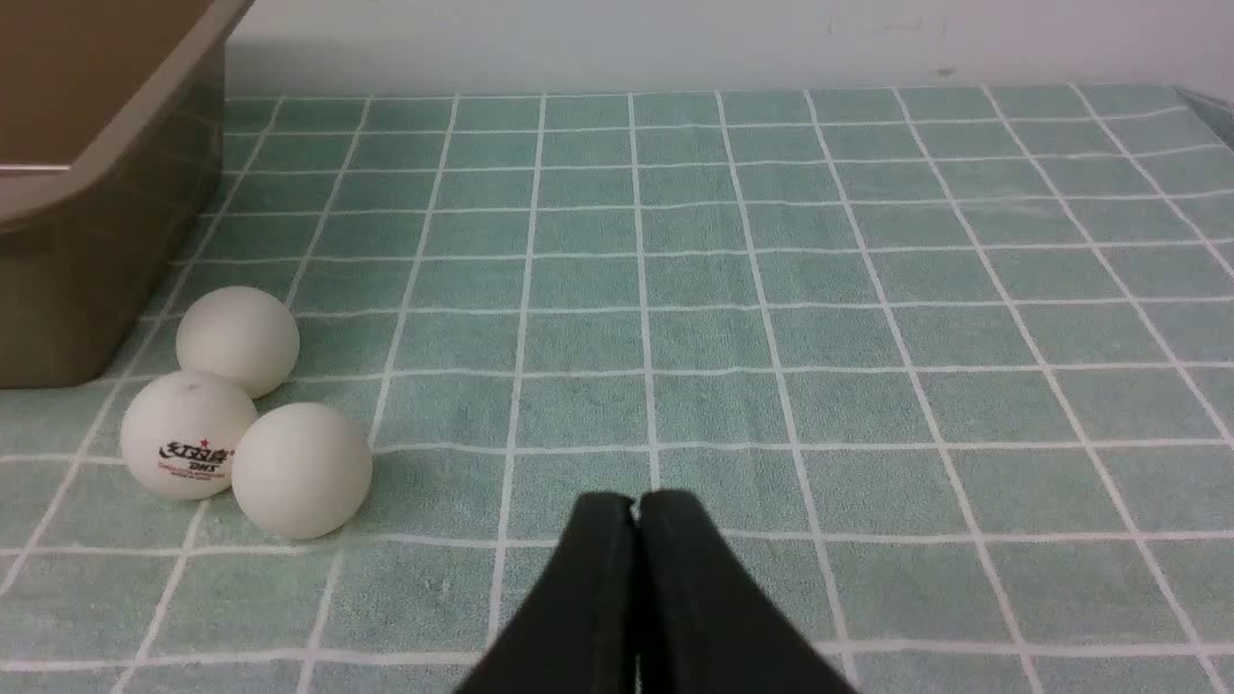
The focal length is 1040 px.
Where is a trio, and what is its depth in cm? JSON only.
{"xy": [188, 436], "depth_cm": 31.0}
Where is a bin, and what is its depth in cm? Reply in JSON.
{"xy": [21, 305], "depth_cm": 34.2}
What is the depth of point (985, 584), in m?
0.292
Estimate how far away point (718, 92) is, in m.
0.557
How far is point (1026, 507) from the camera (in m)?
0.314
